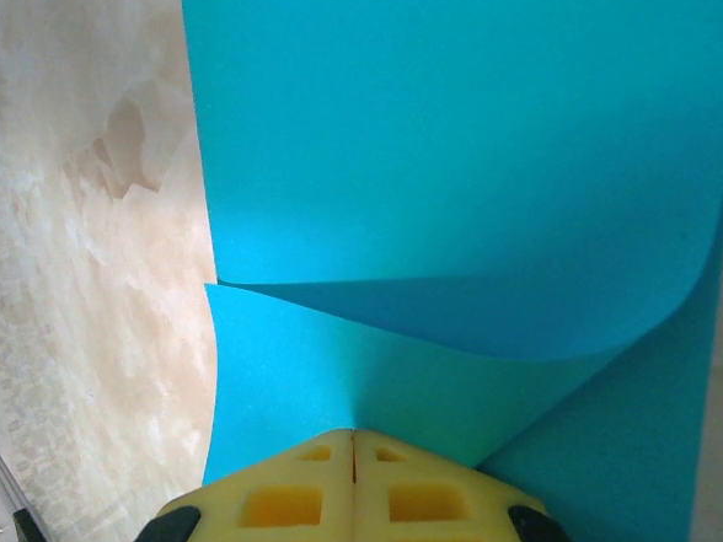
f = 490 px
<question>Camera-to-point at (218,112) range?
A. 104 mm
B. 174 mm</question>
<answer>A</answer>
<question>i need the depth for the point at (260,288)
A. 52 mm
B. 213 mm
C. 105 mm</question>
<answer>C</answer>
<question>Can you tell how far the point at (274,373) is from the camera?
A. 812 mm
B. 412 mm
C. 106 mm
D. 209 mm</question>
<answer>C</answer>
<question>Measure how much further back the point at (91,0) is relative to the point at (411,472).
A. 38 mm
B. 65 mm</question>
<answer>B</answer>
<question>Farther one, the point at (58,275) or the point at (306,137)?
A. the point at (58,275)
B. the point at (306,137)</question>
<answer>A</answer>
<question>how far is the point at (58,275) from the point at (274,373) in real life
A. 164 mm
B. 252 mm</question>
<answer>A</answer>
